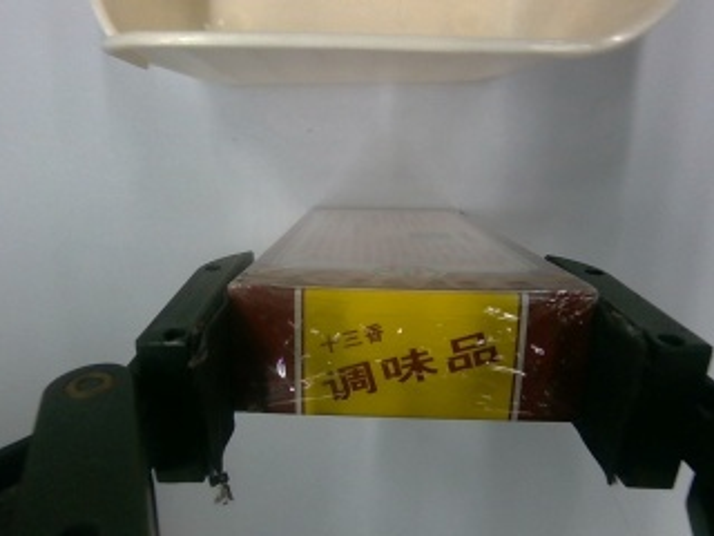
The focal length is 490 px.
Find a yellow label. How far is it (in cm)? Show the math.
Position in the image: (409, 351)
Edges: (301, 350), (513, 356)
Size in the image = √((513 - 301)² + (356 - 350)²) = 212 px
Real size ≈ 3.2 cm
Distance from the camera = focal length × real size / size in the image = 490 × 3.2 / 212 = 7.4 cm
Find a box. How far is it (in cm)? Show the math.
Position in the image: (404, 318)
Edges: (232, 308), (589, 318)
Size in the image = √((589 - 232)² + (318 - 308)²) = 357 px
Real size ≈ 5.5 cm
Distance from the camera = focal length × real size / size in the image = 490 × 5.5 / 357 = 7.5 cm
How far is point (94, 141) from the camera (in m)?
0.199
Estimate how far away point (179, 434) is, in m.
0.070
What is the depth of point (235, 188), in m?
0.200
